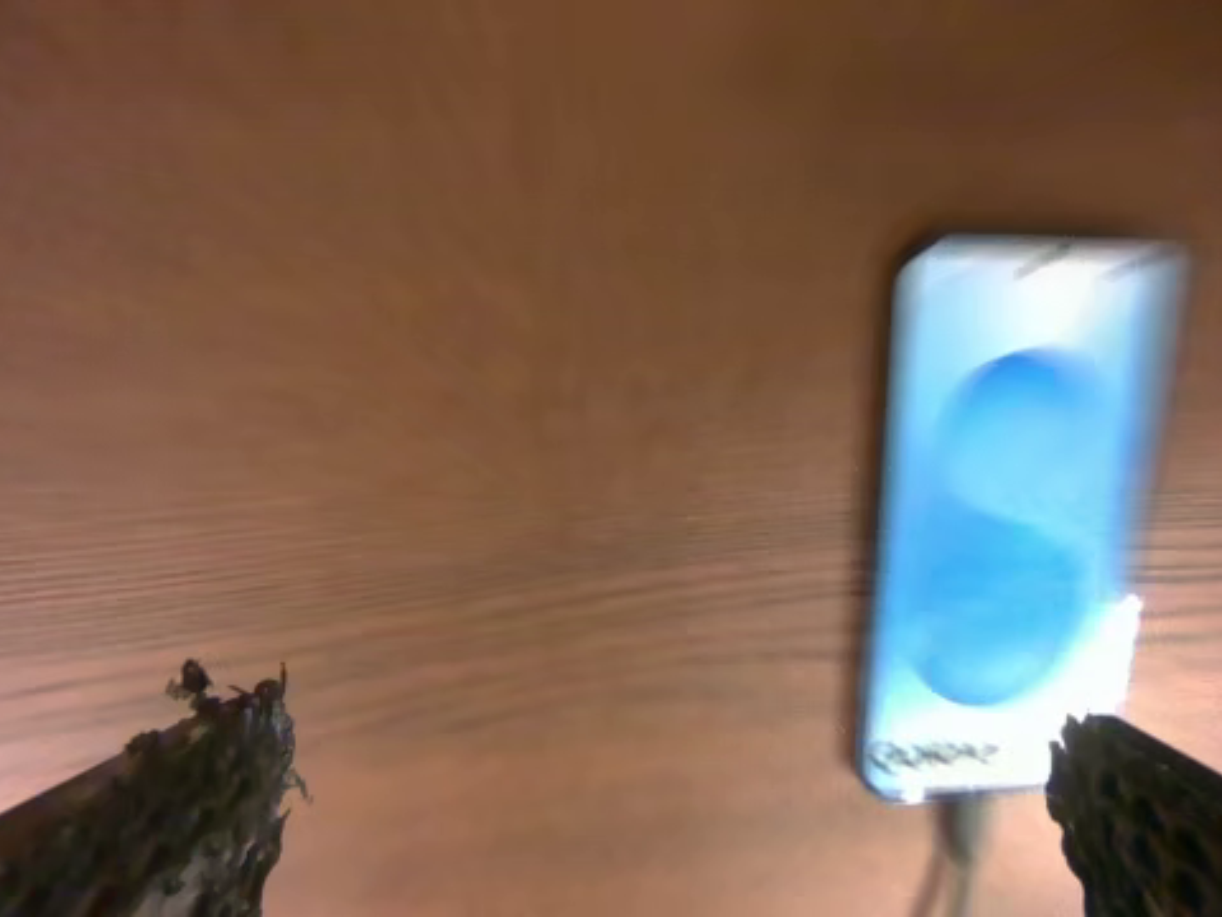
**Question:** Work out how long the phone is. Answer in a sentence.
**Answer:** A ruler laid along the phone would read about 16.3 cm.

